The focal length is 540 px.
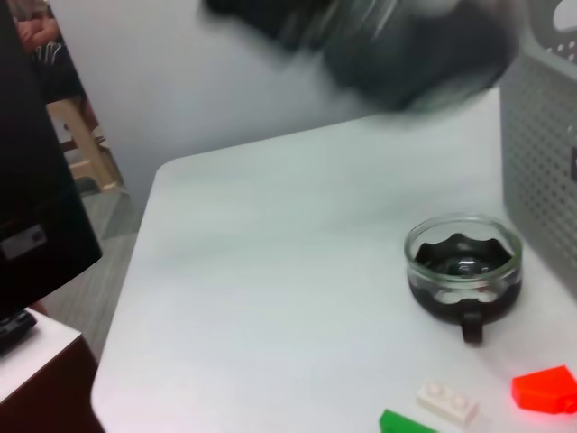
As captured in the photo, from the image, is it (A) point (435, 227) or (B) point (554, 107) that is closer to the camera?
(B) point (554, 107)

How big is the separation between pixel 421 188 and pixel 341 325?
0.193 m

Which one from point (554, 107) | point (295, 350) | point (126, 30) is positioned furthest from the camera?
point (126, 30)

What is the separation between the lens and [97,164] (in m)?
2.462

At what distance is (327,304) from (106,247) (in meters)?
1.827

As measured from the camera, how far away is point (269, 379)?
1.186 feet

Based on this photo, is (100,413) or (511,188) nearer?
(100,413)

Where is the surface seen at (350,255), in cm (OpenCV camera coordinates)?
(4.7, 3.0, 45.8)

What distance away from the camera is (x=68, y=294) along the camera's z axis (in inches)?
74.20

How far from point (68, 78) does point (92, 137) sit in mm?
319

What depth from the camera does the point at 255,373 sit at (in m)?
0.368

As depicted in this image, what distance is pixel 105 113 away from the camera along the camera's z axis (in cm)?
70.1

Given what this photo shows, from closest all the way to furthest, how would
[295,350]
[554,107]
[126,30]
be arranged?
[554,107]
[295,350]
[126,30]

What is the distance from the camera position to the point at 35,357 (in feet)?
2.449

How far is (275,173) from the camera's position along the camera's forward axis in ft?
2.017

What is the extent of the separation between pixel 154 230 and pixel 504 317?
1.137 feet

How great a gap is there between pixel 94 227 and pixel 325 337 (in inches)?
80.20

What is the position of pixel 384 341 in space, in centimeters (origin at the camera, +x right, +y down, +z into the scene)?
(6.1, 8.2, 37.0)

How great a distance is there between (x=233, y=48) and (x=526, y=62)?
0.403 m

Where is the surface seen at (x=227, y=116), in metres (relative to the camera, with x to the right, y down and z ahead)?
(-0.086, -0.134, 0.711)

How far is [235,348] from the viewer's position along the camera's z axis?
0.393 metres

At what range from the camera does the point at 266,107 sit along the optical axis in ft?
2.324
